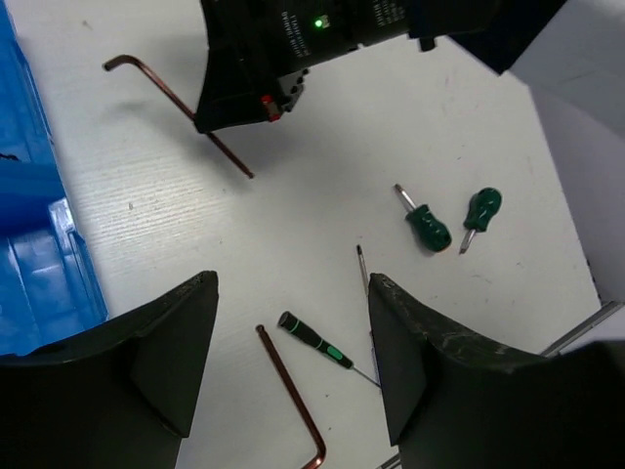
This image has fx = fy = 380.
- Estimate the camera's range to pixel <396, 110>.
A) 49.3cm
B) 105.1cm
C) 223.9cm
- A)
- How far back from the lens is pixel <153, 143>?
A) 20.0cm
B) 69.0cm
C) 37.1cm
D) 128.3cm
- C)
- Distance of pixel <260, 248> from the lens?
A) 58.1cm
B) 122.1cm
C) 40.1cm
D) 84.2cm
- C)
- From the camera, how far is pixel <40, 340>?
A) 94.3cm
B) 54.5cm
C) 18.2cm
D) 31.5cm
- D)
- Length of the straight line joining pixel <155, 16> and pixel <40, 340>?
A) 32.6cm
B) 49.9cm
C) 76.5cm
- A)
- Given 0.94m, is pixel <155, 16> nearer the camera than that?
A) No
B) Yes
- B)
